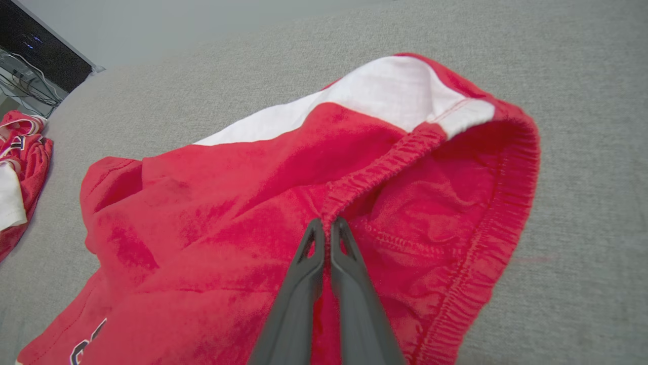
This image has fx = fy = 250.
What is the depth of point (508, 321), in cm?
10.5
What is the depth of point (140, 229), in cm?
13.4
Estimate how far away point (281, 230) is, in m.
0.11
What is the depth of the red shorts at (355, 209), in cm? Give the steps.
True size ≈ 25.2 cm
Endpoints: (82, 210), (529, 209)
Size in pixels = √((529 − 82)² + (210 − 209)²) = 447 px
Distance = focal length × true size / size in pixels = 250 × 25.2 / 447 = 14.1 cm
